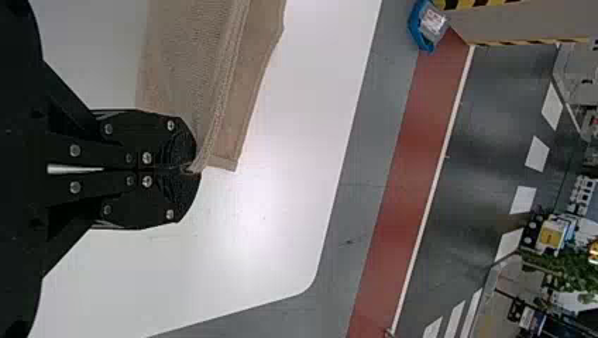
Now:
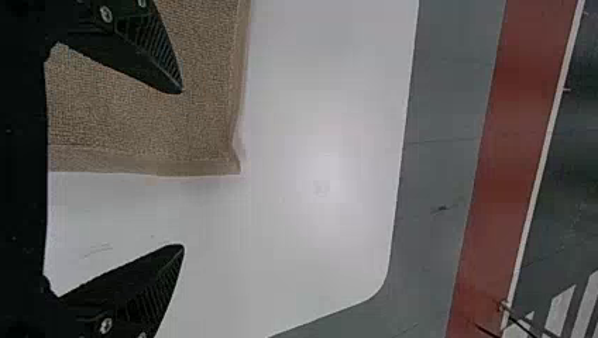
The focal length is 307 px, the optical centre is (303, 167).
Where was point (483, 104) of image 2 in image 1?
[388, 160]
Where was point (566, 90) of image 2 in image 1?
[446, 157]
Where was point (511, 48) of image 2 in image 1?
[411, 120]
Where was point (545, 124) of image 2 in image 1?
[430, 182]
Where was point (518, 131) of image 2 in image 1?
[411, 185]
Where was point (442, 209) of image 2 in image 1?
[348, 242]
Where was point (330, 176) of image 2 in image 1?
[293, 206]
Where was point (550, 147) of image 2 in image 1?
[433, 200]
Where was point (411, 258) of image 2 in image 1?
[318, 285]
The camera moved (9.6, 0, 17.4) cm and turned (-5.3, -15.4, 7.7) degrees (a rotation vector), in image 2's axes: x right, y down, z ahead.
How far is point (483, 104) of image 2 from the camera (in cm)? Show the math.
Same point in image 1: (388, 160)
Lens distortion: small
Corrected for the turn = (388, 160) rotated by (5.3, 15.4, -7.7) degrees = (484, 110)
Disparity in y = 110 - 104 = 6 px, too small to triangulate
Estimated depth ≈ 180.0 cm
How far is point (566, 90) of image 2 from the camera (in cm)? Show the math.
Same point in image 1: (446, 157)
Lens distortion: small
Corrected for the turn = (446, 157) rotated by (5.3, 15.4, -7.7) degrees = (561, 94)
Disparity in x = 561 - 566 = -5 px, too small to triangulate
Estimated depth ≈ 230.6 cm
